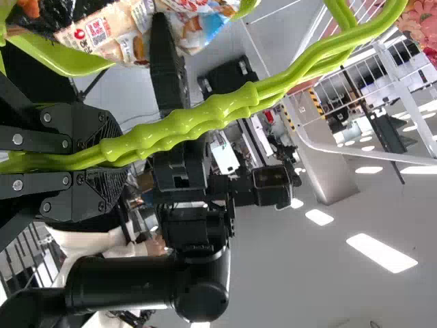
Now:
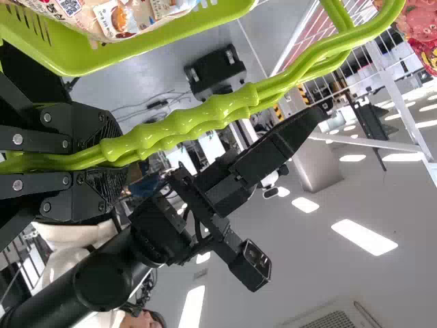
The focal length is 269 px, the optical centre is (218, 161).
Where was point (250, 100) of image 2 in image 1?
moved
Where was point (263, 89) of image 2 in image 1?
moved
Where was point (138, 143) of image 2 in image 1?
moved
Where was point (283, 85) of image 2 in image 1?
moved
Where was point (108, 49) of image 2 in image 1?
moved
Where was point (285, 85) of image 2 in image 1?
moved
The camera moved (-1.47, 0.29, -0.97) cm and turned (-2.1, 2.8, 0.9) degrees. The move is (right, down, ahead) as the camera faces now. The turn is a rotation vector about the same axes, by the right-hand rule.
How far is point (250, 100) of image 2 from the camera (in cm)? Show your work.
In image 1: it moved, so can't triangulate
Depth by eye ≈ 15.8 cm
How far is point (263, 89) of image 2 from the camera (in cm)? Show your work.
In image 1: it moved, so can't triangulate
Depth by eye ≈ 15.9 cm
